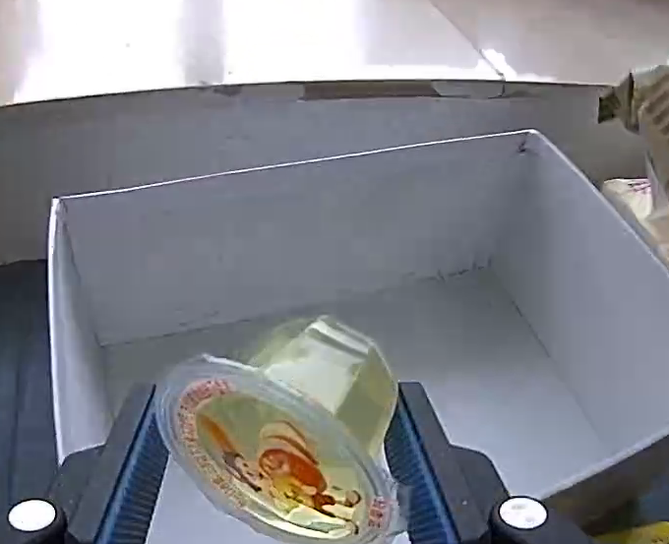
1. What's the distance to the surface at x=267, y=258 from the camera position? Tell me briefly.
It's roughly 35.1 centimeters from the lens.
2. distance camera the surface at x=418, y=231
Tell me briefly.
Roughly 38.1 centimeters.
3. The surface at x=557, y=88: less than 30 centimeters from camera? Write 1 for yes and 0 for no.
0
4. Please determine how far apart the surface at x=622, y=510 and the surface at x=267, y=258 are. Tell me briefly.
Somewhere around 26.3 centimeters.
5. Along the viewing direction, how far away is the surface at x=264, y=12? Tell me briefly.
Roughly 43.8 centimeters.
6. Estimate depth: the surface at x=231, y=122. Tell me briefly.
The camera is 36.6 centimeters from the surface at x=231, y=122.
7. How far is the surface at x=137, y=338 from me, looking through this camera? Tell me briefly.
Depth: 36.4 centimeters.
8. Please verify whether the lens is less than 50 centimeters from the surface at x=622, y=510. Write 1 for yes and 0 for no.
1
